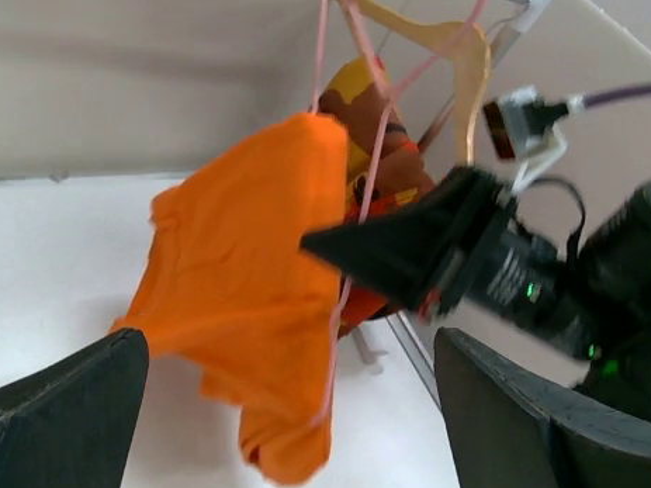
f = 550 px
Looking down the gripper's axis, how far ahead of the tips is the orange cloth located at 232,298?
A: 19.6cm
B: 83.0cm
C: 40.3cm

A

Can you see if the orange cloth located at 232,298 is left of the fingertips?
A: Yes
B: No

A

